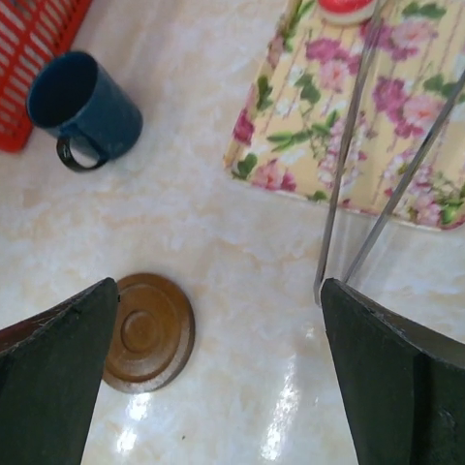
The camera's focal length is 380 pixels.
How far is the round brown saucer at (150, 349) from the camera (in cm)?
34.1
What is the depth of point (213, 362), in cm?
33.0
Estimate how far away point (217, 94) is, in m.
0.41
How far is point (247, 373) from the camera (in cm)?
31.7
